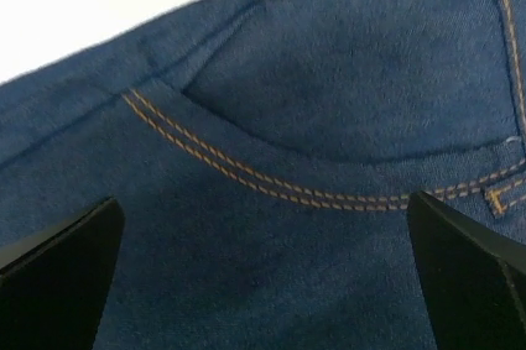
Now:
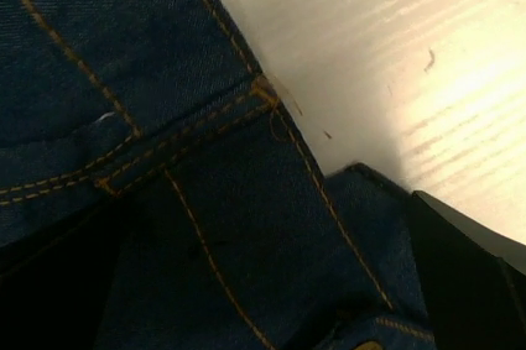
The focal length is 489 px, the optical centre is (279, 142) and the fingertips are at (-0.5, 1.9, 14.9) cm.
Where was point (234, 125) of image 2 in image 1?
out of view
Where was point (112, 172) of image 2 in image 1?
[504, 187]
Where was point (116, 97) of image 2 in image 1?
out of view
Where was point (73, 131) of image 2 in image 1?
[479, 149]
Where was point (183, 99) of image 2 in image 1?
out of view
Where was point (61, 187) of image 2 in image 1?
[454, 196]
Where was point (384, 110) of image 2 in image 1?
out of view
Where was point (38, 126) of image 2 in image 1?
[451, 142]
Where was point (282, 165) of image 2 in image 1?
out of view
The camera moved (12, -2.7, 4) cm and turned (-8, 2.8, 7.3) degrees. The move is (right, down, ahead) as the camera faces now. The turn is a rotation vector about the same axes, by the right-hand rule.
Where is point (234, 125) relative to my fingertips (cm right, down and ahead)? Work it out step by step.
Same point in image 1: out of view, so can't triangulate
Depth by eye: about 13.8 cm
Right of the camera = (x - centre x) * depth / focal length = (234 - 279) * 13.8 / 489 = -1.3 cm
Down from the camera = (y - centre y) * depth / focal length = (125 - 142) * 13.8 / 489 = -0.5 cm
Offset = (right, down, depth) - fingertips = (-1.3, -0.5, 13.8) - (-0.5, 1.9, 14.9) = (-0.8, -2.4, -1.1) cm
Between the fingers? no
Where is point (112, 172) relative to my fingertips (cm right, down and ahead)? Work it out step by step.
Same point in image 1: (504, 187)
Lens distortion: small
Corrected for the turn = (504, 187) rotated by (8, -2.8, -7.3) degrees = (475, 92)
Disparity in x = 475 - 112 = 363 px
Pixels from centre = 475 - 279 = 196 px
Depth = (focal length * move right - pixels from centre * move ahead) / disparity = (489 * 12 - 196 * 4) / 363 = (5868 - 784) / 363 = 5084 / 363 = 14.0 cm
Right of the camera = (x - centre x) * depth / focal length = (112 - 279) * 14.0 / 489 = -4.8 cm
Down from the camera = (y - centre y) * depth / focal length = (172 - 142) * 14.0 / 489 = 0.9 cm
Offset = (right, down, depth) - fingertips = (-4.8, 0.9, 14.0) - (-0.5, 1.9, 14.9) = (-4.3, -1.0, -0.9) cm
Between the fingers? maybe
